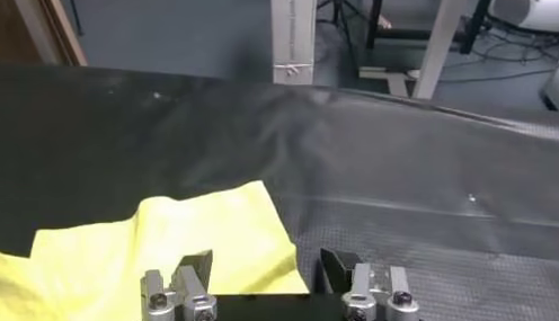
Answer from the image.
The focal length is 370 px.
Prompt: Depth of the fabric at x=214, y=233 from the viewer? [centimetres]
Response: about 24.7cm

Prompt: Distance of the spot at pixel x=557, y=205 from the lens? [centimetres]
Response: about 27.1cm

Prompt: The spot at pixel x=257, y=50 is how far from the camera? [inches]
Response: about 84.8in

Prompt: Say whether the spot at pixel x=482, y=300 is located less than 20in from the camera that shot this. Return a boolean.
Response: true

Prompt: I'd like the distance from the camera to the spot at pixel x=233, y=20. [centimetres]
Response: about 243.3cm

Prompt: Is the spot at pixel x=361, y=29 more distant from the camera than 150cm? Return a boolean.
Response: true

